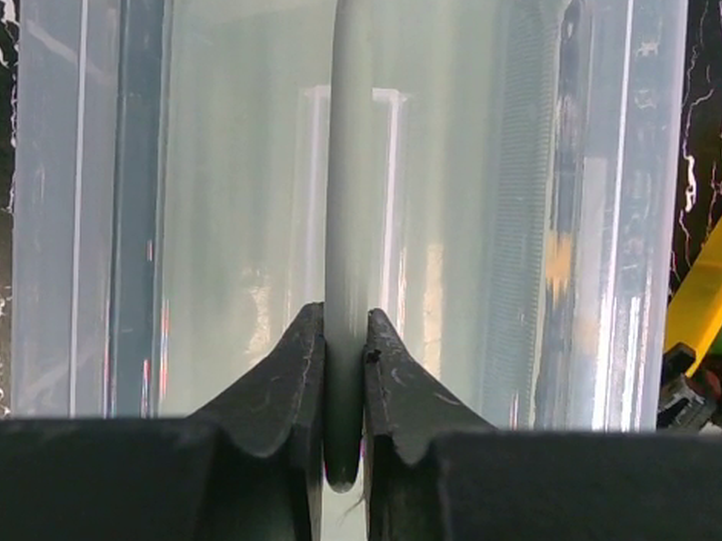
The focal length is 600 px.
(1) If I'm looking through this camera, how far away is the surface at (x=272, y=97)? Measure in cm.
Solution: ~20.3 cm
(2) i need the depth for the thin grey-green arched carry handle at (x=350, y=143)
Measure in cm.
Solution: ~9.2 cm
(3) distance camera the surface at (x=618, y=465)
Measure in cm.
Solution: ~3.3 cm
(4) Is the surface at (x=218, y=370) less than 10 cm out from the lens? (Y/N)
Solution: N
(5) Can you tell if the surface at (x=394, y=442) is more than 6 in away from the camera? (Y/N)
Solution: N
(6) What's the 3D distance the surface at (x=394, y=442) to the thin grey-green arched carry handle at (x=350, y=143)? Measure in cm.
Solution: ~4.6 cm
